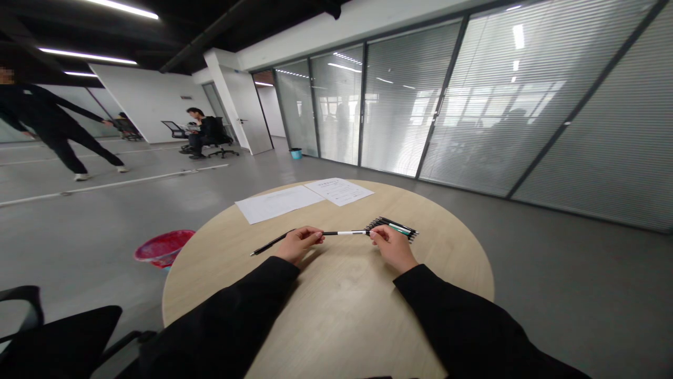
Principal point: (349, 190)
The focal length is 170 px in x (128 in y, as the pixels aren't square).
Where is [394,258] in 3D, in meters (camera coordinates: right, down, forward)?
(0.096, 0.191, 0.355)

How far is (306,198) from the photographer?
71.7cm

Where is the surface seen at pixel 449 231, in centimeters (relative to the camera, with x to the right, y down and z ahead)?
(31.6, 17.3, 52.8)

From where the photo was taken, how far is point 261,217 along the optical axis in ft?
1.913

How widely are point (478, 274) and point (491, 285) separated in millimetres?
29

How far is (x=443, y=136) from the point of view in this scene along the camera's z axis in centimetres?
410.3

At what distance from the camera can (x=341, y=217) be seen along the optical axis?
1.959ft

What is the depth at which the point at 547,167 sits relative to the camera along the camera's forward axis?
1.785 metres

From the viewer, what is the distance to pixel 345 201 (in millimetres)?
702

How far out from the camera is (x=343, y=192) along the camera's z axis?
0.779m

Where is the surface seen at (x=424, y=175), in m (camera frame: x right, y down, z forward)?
(1.194, -0.306, 2.648)

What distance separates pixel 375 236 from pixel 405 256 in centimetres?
8.3

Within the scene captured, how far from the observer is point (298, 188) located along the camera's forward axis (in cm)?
82.4

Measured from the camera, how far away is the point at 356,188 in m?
0.817
